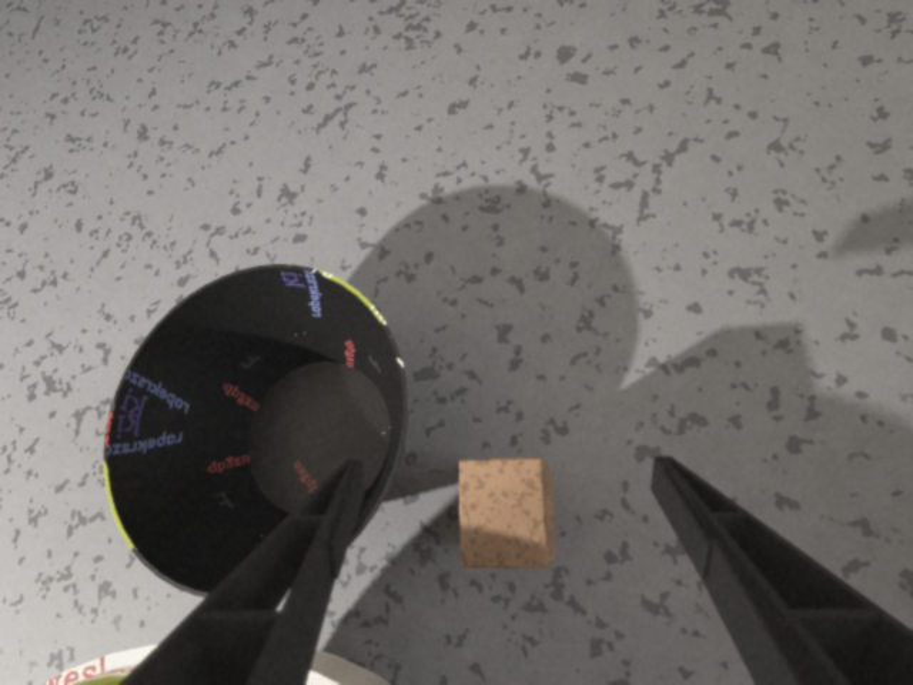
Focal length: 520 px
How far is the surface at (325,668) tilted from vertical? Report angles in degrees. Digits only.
5
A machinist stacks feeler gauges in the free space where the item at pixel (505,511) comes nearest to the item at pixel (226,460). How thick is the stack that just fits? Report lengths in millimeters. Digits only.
22
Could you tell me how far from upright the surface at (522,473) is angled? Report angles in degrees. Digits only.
90
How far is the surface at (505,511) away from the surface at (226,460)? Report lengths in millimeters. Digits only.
156
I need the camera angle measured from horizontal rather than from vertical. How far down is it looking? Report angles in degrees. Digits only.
69
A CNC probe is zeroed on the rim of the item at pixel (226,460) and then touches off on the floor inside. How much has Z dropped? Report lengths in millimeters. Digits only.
60
